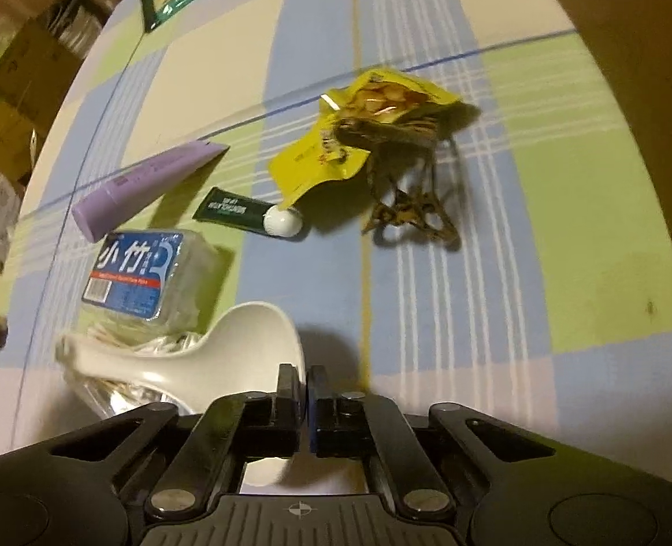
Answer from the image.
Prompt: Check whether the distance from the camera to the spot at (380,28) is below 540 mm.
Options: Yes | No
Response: Yes

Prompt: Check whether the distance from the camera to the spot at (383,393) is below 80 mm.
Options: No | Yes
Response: No

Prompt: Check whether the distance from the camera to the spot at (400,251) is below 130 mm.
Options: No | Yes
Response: No

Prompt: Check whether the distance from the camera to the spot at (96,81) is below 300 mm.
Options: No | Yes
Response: No

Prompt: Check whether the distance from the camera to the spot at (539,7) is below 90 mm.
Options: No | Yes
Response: No

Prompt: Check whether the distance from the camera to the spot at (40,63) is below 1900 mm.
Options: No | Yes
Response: Yes

